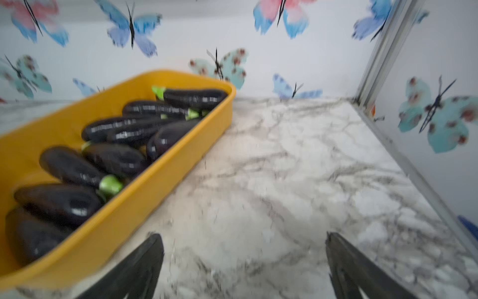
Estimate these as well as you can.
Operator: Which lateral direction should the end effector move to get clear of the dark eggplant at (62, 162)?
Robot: right
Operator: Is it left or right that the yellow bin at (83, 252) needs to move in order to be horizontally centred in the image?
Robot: right
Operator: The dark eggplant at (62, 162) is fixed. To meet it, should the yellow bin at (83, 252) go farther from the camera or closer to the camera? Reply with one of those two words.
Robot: farther
